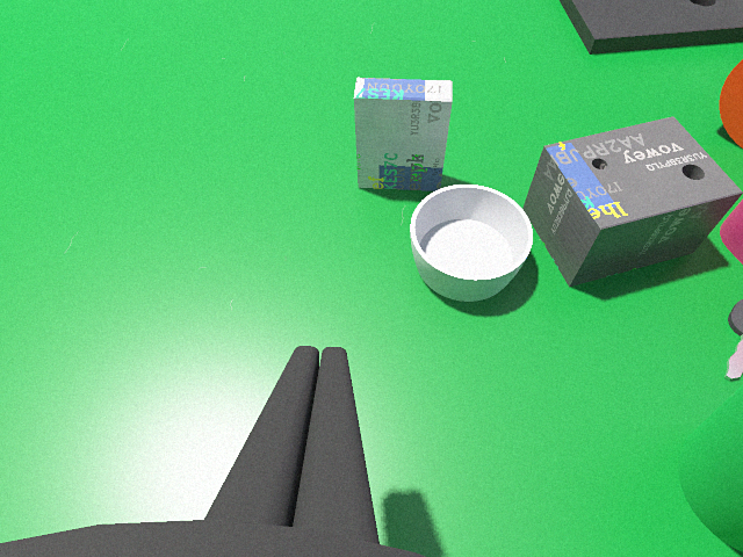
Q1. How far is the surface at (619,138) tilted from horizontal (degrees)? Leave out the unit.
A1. 0

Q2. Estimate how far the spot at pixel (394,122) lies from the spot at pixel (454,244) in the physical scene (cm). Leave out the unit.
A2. 6.5

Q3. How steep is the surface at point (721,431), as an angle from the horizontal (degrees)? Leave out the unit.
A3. 84

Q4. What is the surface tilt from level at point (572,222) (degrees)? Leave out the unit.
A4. 90

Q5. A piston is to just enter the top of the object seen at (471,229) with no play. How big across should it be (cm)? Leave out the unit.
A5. 5.1

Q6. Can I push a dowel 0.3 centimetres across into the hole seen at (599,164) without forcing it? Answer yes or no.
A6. yes

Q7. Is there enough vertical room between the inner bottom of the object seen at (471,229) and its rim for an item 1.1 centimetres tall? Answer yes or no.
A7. yes

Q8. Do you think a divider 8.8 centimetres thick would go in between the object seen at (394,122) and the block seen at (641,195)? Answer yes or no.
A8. no

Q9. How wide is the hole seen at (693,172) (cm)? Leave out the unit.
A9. 0.9

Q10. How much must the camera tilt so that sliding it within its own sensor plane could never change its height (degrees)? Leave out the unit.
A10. 33

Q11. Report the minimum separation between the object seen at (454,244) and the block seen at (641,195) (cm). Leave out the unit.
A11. 1.4

